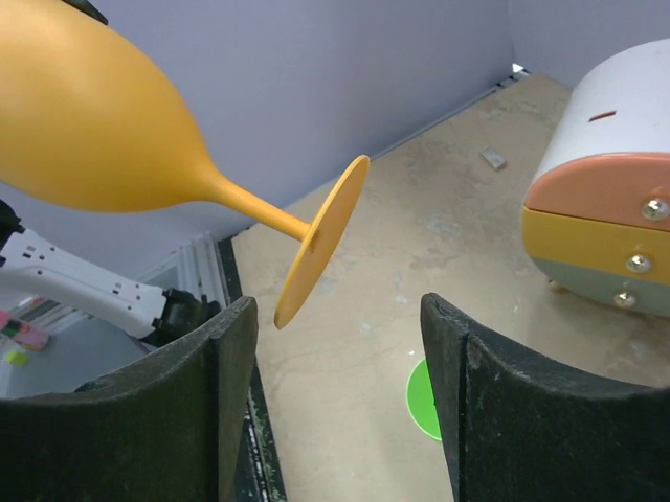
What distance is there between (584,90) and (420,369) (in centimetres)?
34.4

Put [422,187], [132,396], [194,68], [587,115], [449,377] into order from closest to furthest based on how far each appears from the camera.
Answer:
1. [132,396]
2. [449,377]
3. [587,115]
4. [194,68]
5. [422,187]

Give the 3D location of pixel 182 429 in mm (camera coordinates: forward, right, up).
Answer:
(79, -31, -33)

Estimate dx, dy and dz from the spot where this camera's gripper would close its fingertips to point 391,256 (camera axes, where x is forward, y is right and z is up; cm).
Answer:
(52.8, 8.2, 1.6)

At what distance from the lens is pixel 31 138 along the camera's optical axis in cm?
14.5

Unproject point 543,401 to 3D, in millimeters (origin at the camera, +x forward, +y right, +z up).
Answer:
(61, 30, -22)

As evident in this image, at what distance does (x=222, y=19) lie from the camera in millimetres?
619

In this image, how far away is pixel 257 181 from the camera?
0.826 metres

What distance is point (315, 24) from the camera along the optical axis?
67.2 centimetres

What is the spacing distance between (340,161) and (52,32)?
0.737m

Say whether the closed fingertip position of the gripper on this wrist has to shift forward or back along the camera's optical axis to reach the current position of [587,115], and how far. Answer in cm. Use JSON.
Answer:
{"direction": "forward", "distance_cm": 24.1}

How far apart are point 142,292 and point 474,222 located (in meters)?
0.506

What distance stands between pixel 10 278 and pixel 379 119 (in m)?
0.660

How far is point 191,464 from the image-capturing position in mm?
83

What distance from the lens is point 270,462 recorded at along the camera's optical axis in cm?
55.4

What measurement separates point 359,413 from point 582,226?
13.89 inches

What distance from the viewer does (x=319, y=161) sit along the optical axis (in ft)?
2.783

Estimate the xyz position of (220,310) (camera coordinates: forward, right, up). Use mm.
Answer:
(744, -220, -97)

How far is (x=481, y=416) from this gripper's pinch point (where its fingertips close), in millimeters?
71

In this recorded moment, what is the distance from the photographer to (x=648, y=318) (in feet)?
1.586

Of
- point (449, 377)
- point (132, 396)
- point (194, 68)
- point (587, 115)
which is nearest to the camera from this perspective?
point (132, 396)

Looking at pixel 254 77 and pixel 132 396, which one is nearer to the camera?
pixel 132 396

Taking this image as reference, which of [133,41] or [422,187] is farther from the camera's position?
[422,187]

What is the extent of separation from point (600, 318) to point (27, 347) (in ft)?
3.361

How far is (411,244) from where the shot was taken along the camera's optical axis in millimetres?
678

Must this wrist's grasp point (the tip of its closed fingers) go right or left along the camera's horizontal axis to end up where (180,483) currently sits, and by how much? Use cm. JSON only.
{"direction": "left", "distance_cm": 3.0}
